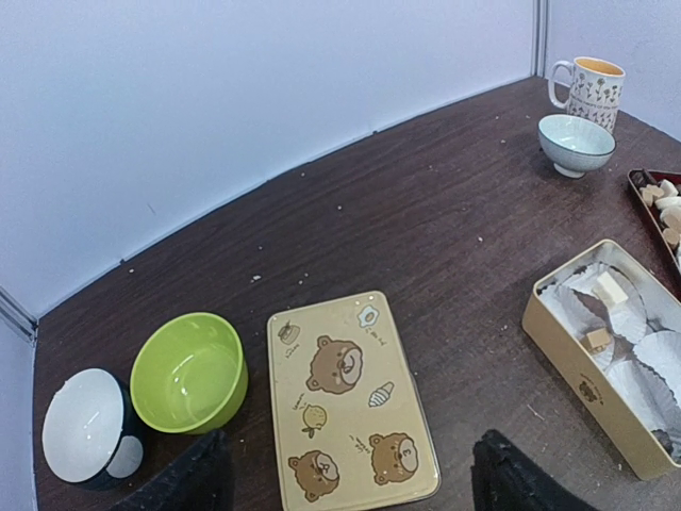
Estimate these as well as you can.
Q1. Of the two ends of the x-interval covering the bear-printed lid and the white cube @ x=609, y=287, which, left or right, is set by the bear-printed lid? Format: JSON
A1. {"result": "left"}

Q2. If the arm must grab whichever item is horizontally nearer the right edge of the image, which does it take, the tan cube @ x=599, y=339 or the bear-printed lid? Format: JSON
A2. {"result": "the tan cube"}

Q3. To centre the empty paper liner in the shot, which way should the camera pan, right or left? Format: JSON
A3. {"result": "right"}

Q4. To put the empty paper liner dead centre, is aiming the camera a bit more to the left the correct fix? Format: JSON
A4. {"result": "no"}

